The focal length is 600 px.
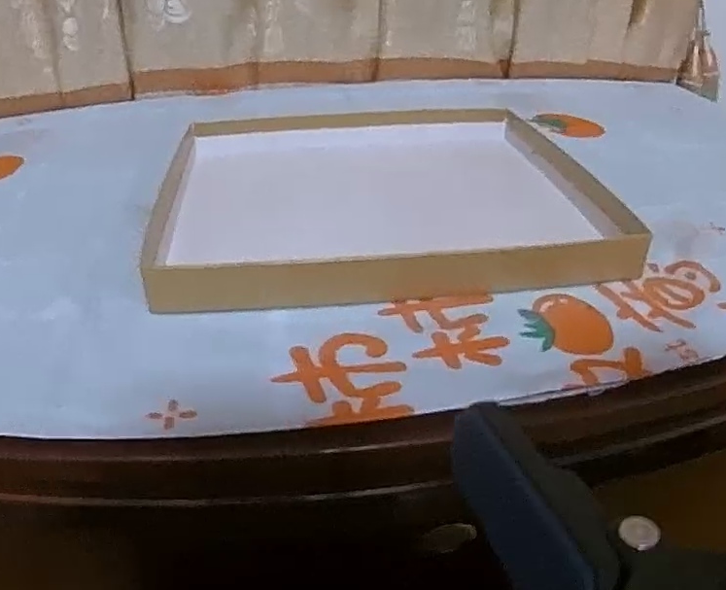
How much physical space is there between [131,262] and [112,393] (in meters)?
0.13

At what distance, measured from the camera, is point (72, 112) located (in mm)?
675

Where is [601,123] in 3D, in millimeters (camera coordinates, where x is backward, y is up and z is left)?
(-621, 181, -280)

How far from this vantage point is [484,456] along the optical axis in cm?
11.0

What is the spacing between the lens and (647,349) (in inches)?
11.69

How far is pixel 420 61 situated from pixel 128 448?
0.66 metres

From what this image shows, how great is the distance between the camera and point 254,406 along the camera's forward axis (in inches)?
10.21

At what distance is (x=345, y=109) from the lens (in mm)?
646

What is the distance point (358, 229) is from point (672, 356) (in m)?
0.22

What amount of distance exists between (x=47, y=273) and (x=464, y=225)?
285mm

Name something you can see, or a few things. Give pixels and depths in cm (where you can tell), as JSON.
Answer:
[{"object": "empty shallow tray", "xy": [399, 276], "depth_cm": 32.7}, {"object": "dresser", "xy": [317, 507]}, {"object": "cloth", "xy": [24, 294], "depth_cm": 32.6}]

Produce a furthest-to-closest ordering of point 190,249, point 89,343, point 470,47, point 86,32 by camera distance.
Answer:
1. point 470,47
2. point 86,32
3. point 190,249
4. point 89,343

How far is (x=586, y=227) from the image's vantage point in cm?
41.2

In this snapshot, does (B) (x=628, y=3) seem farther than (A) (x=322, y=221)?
Yes

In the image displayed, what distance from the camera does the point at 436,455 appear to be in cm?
25.4

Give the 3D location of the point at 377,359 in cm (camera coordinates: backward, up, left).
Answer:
(-29.1, -3.1, -0.8)

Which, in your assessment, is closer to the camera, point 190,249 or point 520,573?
point 520,573

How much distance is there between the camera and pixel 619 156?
1.755 ft
